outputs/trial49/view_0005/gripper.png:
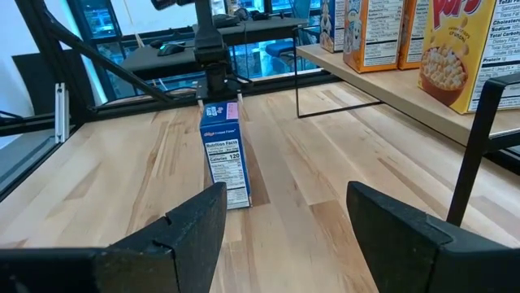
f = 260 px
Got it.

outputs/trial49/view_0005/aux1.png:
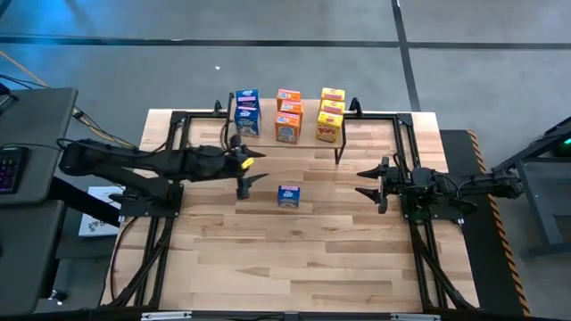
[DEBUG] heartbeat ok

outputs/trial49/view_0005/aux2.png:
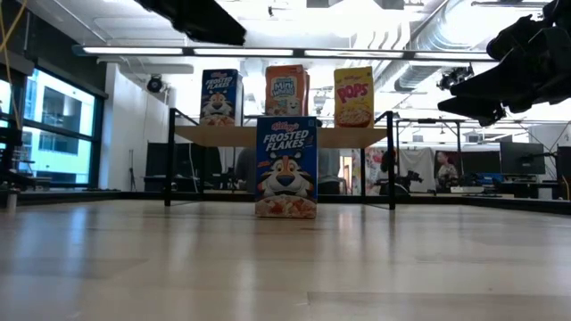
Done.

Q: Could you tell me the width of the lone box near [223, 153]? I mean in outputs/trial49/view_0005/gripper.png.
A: about 4.2cm
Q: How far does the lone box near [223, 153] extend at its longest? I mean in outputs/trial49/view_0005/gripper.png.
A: about 13.6cm
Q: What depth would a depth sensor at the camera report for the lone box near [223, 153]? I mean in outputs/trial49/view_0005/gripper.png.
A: about 29.6cm
